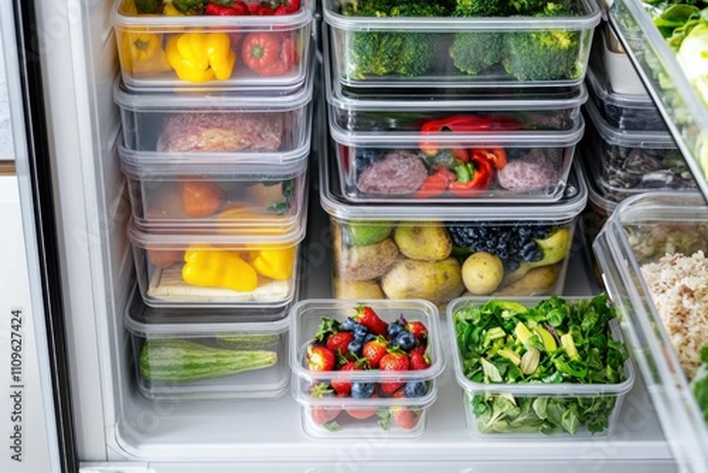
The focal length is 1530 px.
1. Find the true width of the container of salad @ (540, 366). Answer in m. Roughly is fine. Leave out the unit.
0.2
2. Planning a pinch grasp: is the container of berries @ (364, 366) narrower than the 0.07 metres finger gap?
No.
3. What's the depth to the zucchini @ (197, 360), in m? Roughly is fine. Leave out the unit.
1.5
